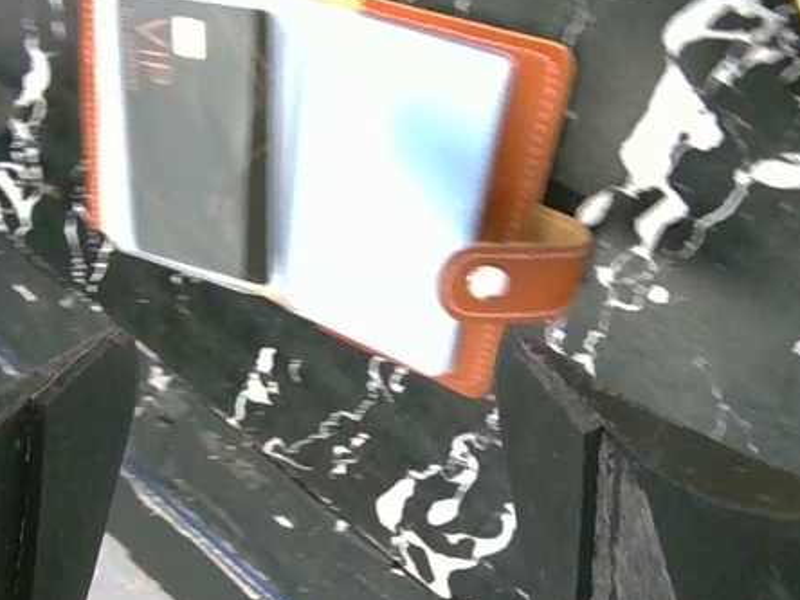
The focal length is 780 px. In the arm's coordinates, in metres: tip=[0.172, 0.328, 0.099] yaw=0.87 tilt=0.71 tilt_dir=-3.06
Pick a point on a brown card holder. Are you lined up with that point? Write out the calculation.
Brown card holder: at (507, 283)
Spot straight below the gripper: (460, 235)
Offset right in the image ≈ 0.019 m
Offset up in the image ≈ -0.004 m
Image right, in the arm's axes = (cos(yaw), sin(yaw)) = (cos(0.87), sin(0.87)) = (0.645, 0.764)
Image up, in the arm's axes = (-sin(yaw), cos(yaw)) = (-0.764, 0.645)
Move = offset right × image right + offset up × image up = 0.019 × (0.645, 0.764) + (-0.004) × (-0.764, 0.645) = (0.015, 0.012) m
Goal = tip + move = (0.172, 0.328) + (0.015, 0.012) = (0.187, 0.340) m
Distance to move = √(0.015² + 0.012²) = 0.019 m
Lined up (within 0.02 m)? 0.019 < 0.02, so yes
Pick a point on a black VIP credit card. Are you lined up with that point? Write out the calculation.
Black VIP credit card: at (195, 42)
Spot straight below the gripper: (460, 235)
Offset right in the image ≈ -0.083 m
Offset up in the image ≈ 0.044 m
Image right, in the arm's axes = (cos(yaw), sin(yaw)) = (cos(0.87), sin(0.87)) = (0.645, 0.764)
Image up, in the arm's axes = (-sin(yaw), cos(yaw)) = (-0.764, 0.645)
Move = offset right × image right + offset up × image up = -0.083 × (0.645, 0.764) + 0.044 × (-0.764, 0.645) = (-0.087, -0.035) m
Goal = tip + move = (0.172, 0.328) + (-0.087, -0.035) = (0.085, 0.293) m
Distance to move = √((-0.087)² + (-0.035)²) = 0.094 m
Lined up (within 0.02 m)? 0.094 ≥ 0.02, so no
